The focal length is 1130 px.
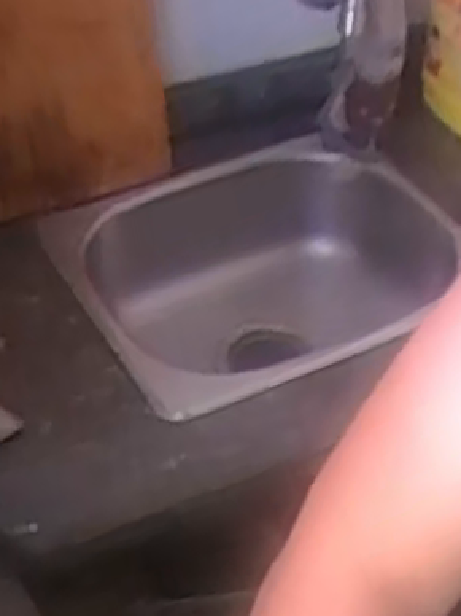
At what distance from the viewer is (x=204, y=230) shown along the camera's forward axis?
111.7 cm

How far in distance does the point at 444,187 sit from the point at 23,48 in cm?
41.8

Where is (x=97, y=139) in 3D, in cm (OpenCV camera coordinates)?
(-12.0, -15.2, 106.7)

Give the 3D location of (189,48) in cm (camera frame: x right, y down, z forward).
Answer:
(-3.6, -23.6, 107.6)

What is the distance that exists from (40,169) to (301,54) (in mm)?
309

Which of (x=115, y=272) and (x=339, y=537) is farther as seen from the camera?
(x=115, y=272)

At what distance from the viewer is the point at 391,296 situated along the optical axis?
1.153m

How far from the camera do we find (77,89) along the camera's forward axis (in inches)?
40.25

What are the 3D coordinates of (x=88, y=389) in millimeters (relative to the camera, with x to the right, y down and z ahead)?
(-112, 64, 901)

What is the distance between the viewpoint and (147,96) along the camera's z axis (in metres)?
1.073

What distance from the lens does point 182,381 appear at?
892 mm

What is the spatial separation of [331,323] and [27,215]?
1.048ft

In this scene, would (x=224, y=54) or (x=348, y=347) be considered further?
(x=224, y=54)

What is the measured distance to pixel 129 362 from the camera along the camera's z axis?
3.054 ft

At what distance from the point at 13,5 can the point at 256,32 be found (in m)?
0.292

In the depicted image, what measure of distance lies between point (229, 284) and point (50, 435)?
31.7 cm

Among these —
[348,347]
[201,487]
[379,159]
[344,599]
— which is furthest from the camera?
[379,159]

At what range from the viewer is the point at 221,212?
111.9 cm

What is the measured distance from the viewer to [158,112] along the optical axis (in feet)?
3.596

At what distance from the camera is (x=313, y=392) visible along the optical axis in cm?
89.1

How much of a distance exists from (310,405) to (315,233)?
0.295m

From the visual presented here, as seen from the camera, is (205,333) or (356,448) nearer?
(356,448)

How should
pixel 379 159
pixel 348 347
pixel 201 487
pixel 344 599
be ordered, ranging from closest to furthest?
pixel 344 599, pixel 201 487, pixel 348 347, pixel 379 159
